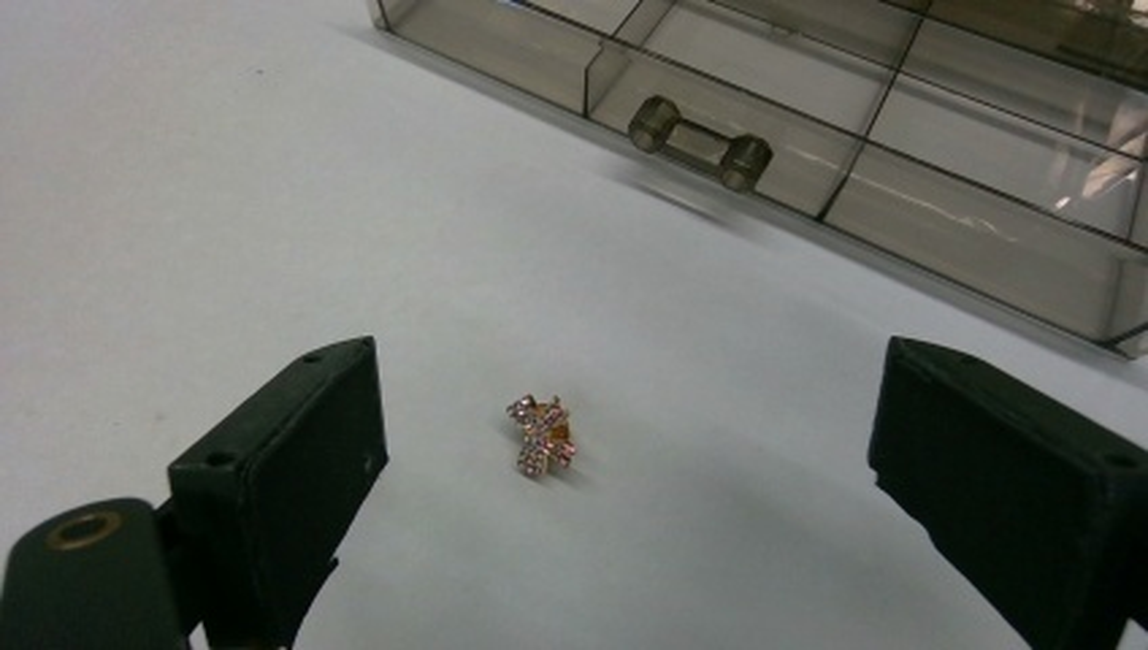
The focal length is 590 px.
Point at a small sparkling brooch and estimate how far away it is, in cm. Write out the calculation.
Location: (542, 434)
Opposite edges: (535, 399), (549, 468)
Size in the image = sqrt((549 - 535)**2 + (468 - 399)**2) = 70 px
Actual size ~ 1.5 cm
Distance from the camera = focal length * actual size / size in the image = 590 * 1.5 / 70 = 12.6 cm
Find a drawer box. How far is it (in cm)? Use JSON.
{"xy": [867, 150], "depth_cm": 12.8}
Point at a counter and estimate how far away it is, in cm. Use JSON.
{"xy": [204, 204], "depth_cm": 15.5}
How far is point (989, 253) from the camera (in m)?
0.14
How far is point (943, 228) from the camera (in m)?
0.14
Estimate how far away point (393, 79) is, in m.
0.18
